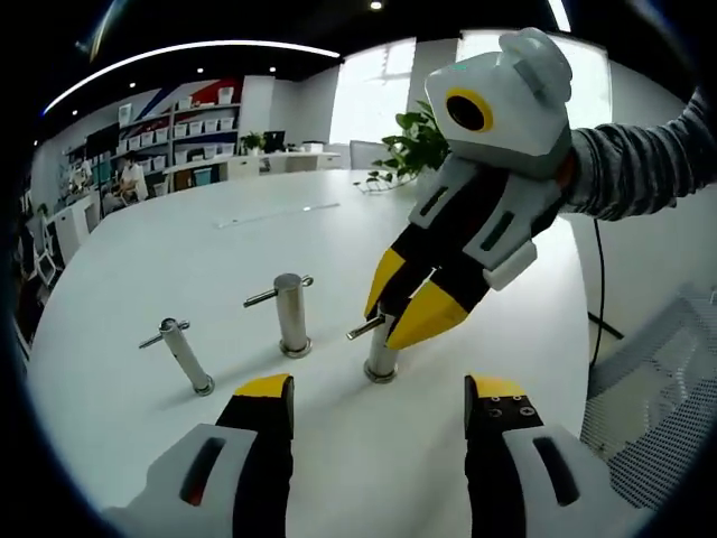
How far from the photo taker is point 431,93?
0.317 feet

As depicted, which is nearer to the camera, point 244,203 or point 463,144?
point 463,144

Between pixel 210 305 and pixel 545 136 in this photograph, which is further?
pixel 210 305

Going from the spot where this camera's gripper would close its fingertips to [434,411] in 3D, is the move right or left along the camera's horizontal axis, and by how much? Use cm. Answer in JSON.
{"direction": "right", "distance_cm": 3.9}

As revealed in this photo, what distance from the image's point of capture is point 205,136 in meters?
3.20

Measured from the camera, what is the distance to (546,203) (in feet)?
0.31

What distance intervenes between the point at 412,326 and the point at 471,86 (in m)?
0.12

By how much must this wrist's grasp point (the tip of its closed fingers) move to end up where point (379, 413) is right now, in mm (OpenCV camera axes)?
(0, 34, 24)

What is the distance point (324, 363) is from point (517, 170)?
7.22 inches

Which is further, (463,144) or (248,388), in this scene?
(463,144)

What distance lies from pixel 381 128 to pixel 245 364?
3692 mm

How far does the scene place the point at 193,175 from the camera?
3.23 metres

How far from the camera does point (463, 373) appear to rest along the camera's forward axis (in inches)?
6.86

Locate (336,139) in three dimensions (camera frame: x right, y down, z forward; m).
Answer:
(-0.679, -2.464, 3.816)

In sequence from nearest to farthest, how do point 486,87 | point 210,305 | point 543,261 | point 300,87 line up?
point 486,87, point 210,305, point 543,261, point 300,87

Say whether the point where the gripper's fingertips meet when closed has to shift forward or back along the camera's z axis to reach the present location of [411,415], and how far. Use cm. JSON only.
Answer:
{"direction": "forward", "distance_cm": 2.4}

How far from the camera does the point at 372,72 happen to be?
9.288ft

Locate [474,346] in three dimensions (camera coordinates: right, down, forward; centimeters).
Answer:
(9.4, 6.8, 20.2)

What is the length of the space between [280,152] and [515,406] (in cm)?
358.2

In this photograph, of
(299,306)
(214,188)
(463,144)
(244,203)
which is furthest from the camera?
(214,188)

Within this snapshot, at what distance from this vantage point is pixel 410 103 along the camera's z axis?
245.1 cm

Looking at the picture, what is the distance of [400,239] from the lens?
0.15 m

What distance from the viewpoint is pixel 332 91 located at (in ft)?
11.69

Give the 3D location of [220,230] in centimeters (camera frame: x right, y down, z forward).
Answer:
(-27.8, -8.0, 36.0)

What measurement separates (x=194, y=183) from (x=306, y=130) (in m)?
2.63

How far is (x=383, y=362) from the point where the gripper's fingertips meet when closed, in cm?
3.8

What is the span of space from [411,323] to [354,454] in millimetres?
88
